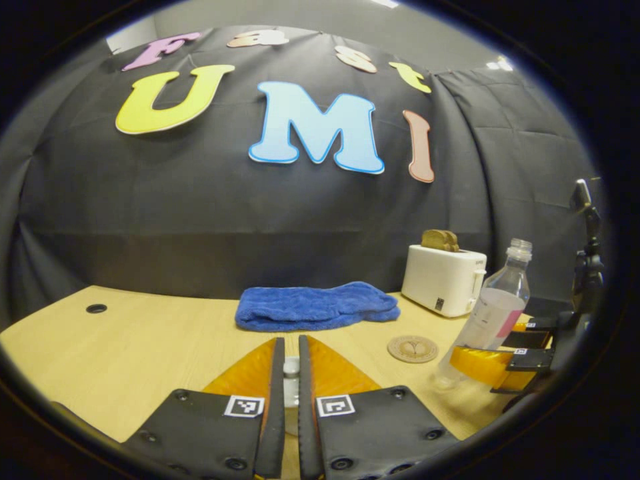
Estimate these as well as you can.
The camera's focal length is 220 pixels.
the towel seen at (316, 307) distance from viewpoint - 432mm
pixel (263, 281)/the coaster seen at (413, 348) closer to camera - The coaster seen at (413, 348)
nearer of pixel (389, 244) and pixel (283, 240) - Pixel (283, 240)
